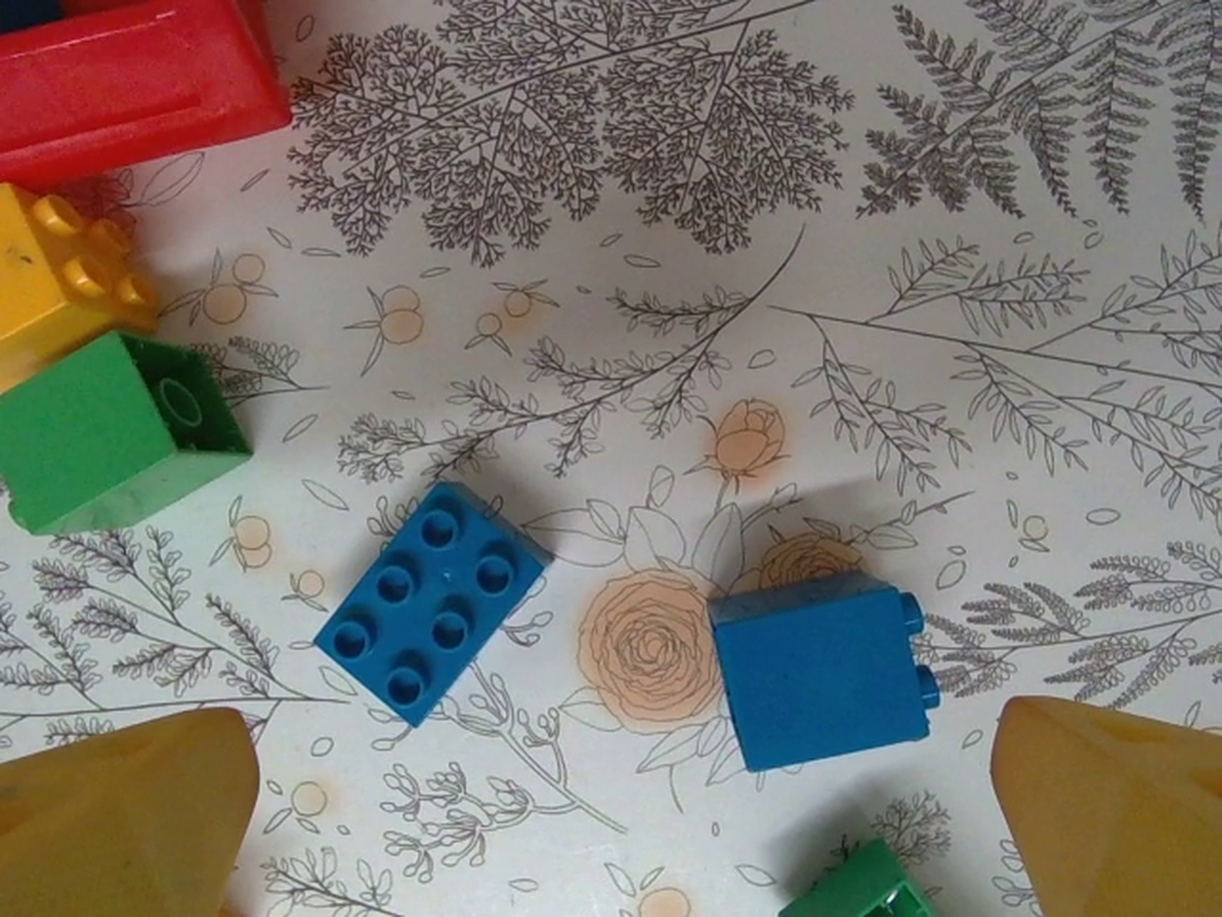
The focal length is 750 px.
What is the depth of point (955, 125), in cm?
18.6
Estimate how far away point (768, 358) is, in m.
0.187
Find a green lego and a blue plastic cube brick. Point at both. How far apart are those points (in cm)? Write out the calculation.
Green lego: at (121, 428), depth: about 16.1 cm
Blue plastic cube brick: at (455, 568), depth: about 16.9 cm
Difference in the image plane: about 7.8 cm
Depth difference = 16.9 - 16.1 = 0.8 cm
Straight-line distance = sqrt(difference in the image plane^2 + depth difference^2) = sqrt(7.8^2 + 0.8^2) = 7.8 cm
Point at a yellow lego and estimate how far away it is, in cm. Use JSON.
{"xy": [69, 285], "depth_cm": 16.6}
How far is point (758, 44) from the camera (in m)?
0.189
